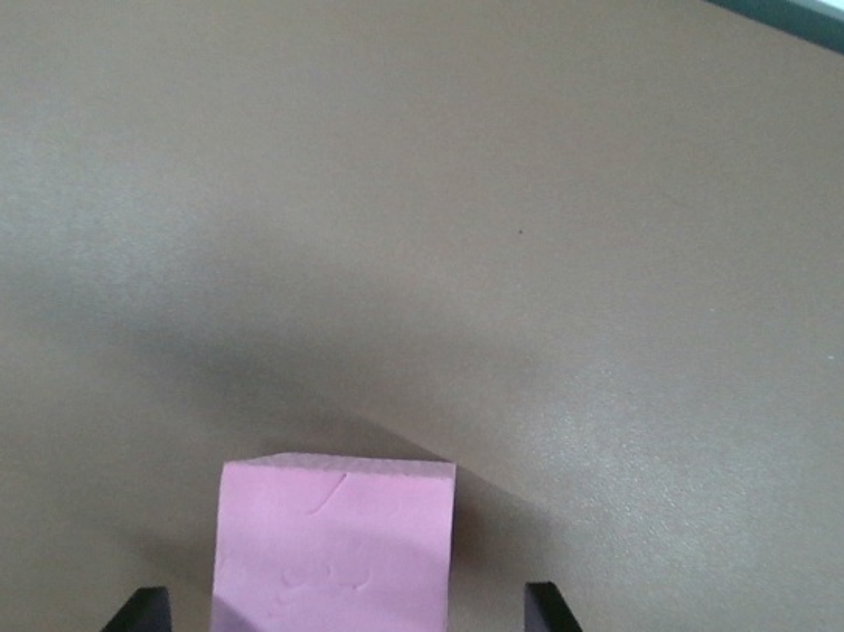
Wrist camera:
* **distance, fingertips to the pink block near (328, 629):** 1.3 cm
